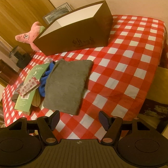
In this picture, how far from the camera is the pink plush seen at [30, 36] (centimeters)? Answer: Approximately 54.1 centimeters.
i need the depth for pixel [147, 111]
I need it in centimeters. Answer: Approximately 44.3 centimeters.
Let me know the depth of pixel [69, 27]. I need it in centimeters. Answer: Approximately 28.3 centimeters.
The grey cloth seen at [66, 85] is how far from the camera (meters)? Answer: Approximately 0.273 meters.
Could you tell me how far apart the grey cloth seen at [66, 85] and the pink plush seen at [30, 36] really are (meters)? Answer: Approximately 0.540 meters.
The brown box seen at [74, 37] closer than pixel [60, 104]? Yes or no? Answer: No.
